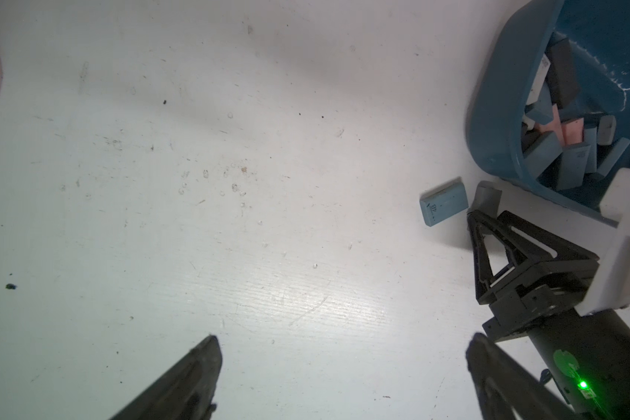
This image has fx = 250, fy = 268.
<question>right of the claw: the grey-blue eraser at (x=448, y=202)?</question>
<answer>yes</answer>
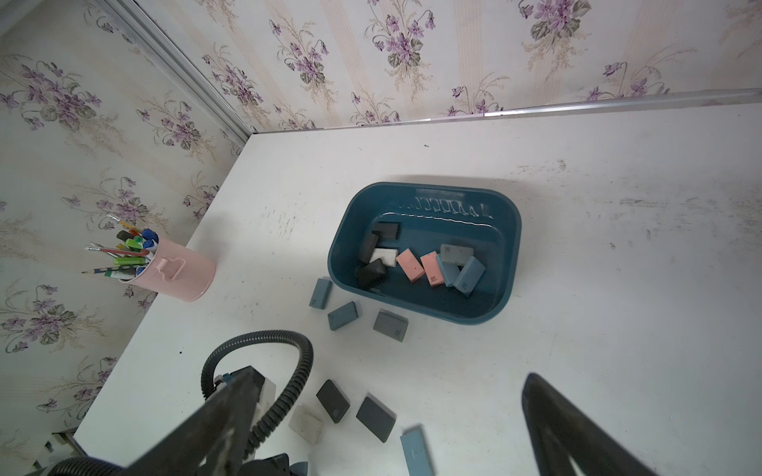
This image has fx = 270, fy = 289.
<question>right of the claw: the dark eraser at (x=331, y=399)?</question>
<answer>no</answer>
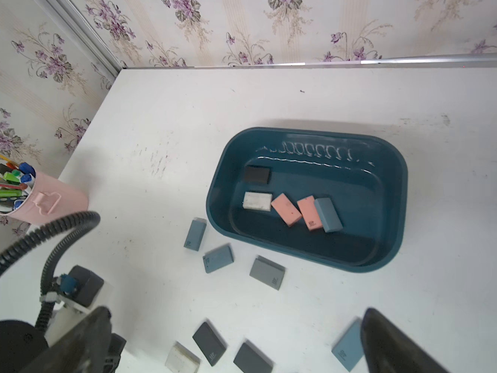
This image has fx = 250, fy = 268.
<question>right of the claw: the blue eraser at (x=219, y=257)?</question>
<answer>no</answer>
